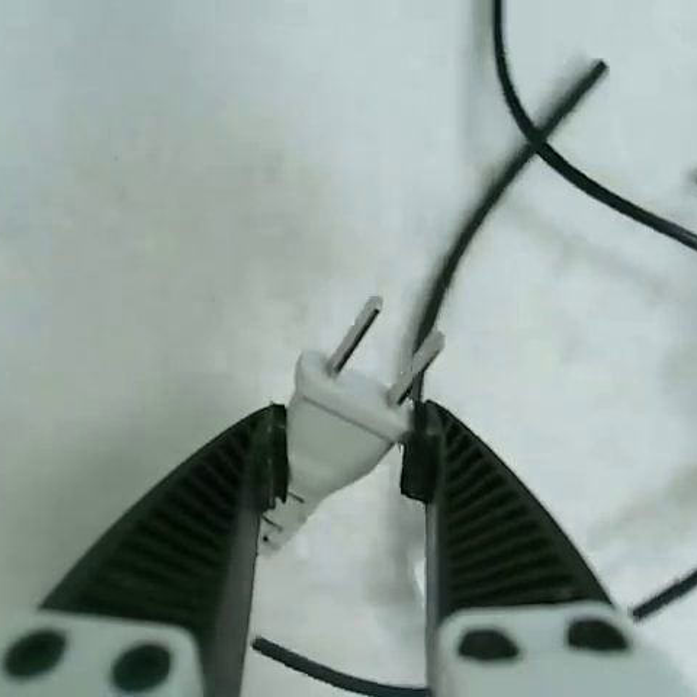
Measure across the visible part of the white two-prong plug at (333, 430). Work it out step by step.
Physical size ≈ 2.1 cm
Opposite edges: (288, 413), (388, 452)
Size in pixels = √((388 − 288)² + (452 − 413)²) = 107 px
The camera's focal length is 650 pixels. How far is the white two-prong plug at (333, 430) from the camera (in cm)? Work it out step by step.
Distance = focal length × physical size / size in pixels = 650 × 2.1 / 107 = 12.8 cm
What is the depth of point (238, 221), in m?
0.177
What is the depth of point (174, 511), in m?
0.099
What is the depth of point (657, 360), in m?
0.171
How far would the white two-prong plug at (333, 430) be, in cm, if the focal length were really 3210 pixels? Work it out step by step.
Distance = focal length × physical size / size in pixels = 3210 × 2.1 / 107 = 63.0 cm
